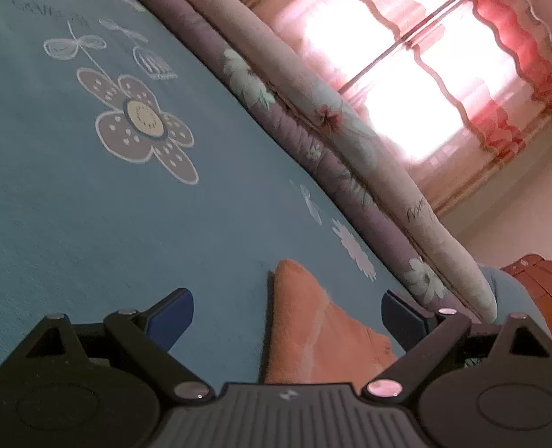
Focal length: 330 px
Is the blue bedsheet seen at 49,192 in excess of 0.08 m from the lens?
yes
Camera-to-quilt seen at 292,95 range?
0.777 m
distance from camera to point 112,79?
0.308 m
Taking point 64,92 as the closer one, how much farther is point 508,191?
1.876 m
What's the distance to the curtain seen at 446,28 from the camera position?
1.807 m
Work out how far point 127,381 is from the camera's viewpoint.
0.061 m
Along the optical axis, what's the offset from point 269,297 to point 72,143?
-0.083 m
